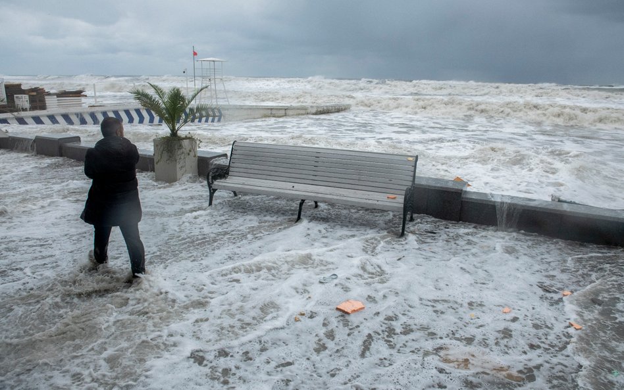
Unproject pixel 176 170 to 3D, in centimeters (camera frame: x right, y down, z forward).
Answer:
(-240, -44, 821)

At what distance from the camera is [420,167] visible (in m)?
11.8

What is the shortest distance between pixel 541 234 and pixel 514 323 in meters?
2.51

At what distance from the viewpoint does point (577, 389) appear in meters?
3.09

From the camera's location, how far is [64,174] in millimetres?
9148

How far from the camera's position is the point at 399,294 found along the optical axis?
14.3 ft

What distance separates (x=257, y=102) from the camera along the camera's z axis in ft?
131

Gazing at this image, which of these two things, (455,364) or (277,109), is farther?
(277,109)

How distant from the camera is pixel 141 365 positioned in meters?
3.23

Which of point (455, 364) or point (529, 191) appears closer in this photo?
point (455, 364)

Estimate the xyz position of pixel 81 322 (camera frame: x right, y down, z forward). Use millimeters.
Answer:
(-1850, 1027, 3744)

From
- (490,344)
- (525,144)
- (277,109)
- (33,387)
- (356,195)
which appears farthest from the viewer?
(277,109)

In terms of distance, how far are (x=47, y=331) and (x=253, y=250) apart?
2313mm

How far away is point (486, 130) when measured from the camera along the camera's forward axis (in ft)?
70.3

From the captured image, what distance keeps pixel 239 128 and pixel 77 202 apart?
527 inches

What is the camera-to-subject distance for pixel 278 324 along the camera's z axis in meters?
3.83

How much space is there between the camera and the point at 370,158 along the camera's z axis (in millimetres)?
6406

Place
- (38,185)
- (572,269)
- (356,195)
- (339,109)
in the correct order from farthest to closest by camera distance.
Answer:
1. (339,109)
2. (38,185)
3. (356,195)
4. (572,269)

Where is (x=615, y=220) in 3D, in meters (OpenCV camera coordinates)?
(3.58, 0.30, 5.49)

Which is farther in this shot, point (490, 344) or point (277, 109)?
point (277, 109)

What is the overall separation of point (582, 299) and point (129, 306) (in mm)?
4108

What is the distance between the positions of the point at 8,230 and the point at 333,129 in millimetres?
15748

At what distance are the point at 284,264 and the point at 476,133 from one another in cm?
1681
